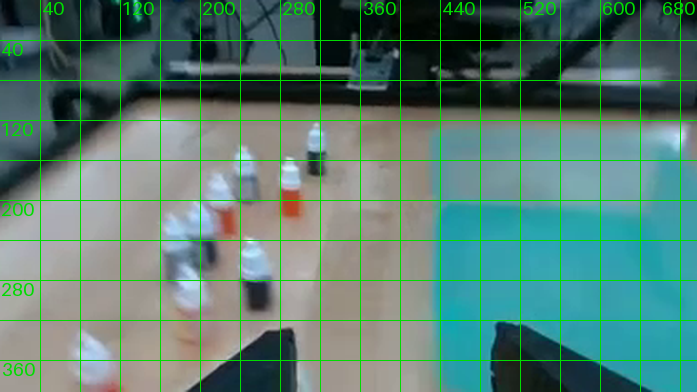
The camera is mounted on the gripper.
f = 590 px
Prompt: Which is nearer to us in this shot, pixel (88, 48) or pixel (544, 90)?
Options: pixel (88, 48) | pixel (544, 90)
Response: pixel (544, 90)

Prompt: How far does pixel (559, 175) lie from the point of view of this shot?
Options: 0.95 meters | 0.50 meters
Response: 0.50 meters

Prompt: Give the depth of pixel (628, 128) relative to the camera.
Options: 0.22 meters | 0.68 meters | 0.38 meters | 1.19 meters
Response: 0.68 meters

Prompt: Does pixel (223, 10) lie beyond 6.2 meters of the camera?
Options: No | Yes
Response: No

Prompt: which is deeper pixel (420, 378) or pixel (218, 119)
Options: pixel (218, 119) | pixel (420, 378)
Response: pixel (218, 119)

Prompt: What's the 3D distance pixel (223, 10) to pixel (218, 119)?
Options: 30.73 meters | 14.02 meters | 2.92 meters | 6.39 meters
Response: 2.92 meters

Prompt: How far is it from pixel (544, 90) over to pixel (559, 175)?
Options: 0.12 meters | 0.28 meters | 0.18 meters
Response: 0.28 meters

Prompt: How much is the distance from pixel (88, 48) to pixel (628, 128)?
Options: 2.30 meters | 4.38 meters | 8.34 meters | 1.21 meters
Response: 4.38 meters

